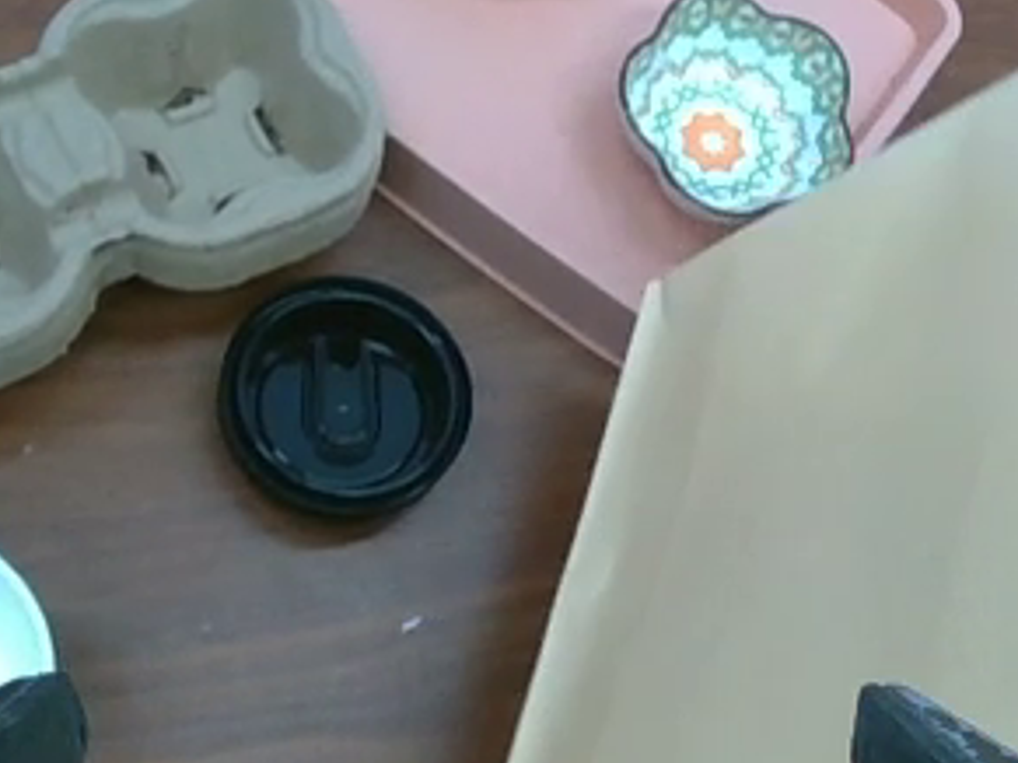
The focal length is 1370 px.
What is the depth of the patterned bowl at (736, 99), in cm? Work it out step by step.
Physical span ≈ 9.1 cm
Edges: (637, 146), (837, 46)
Span in the image = sqrt((837 - 637)^2 + (146 - 46)^2) = 224 px
Distance from the camera = focal length * physical span / span in the image = 1370 * 9.1 / 224 = 55.7 cm
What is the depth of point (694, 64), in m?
0.568
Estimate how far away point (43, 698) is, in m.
0.136
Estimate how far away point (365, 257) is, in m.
0.538
